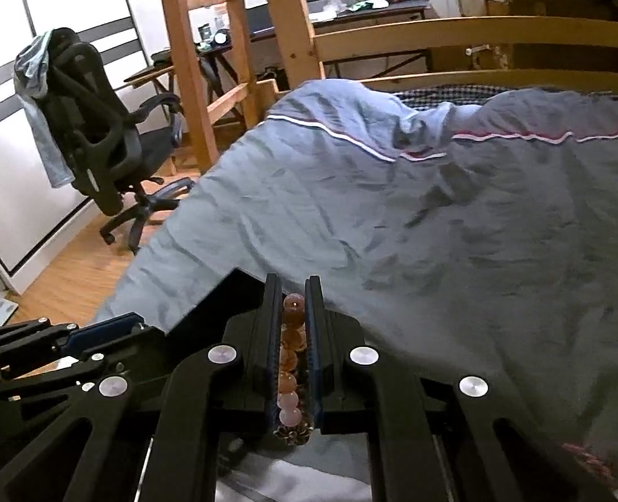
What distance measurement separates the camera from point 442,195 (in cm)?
45.3

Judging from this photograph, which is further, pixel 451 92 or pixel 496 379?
pixel 451 92

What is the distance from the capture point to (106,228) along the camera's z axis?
5.407ft

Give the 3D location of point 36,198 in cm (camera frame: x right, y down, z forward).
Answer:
(-159.6, -24.9, 160.5)

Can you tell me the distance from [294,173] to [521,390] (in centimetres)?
41.4

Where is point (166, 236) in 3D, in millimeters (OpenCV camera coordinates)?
(-201, -17, 471)

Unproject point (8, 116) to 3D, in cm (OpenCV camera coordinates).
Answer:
(-168.7, -68.2, 132.5)

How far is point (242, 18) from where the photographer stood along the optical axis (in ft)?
2.521

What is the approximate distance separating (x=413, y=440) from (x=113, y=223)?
1.916 metres

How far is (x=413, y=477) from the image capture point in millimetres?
49

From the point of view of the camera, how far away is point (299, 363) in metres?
0.127

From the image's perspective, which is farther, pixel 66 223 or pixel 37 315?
pixel 66 223

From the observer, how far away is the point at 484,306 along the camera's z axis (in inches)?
12.49

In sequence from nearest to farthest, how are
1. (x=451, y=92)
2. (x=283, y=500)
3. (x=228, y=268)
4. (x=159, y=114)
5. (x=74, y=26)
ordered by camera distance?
(x=283, y=500), (x=228, y=268), (x=451, y=92), (x=74, y=26), (x=159, y=114)

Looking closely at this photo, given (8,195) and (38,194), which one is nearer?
(8,195)

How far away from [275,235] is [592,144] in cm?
53.0

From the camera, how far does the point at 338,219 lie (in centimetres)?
47.2

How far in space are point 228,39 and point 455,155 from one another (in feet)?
5.172

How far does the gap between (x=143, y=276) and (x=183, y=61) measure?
463mm

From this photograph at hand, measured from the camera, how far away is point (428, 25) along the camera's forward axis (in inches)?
27.32

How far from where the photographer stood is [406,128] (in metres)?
0.599

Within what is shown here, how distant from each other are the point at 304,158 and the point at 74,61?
1.147 meters

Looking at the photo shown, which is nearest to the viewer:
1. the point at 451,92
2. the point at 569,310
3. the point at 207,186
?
the point at 569,310
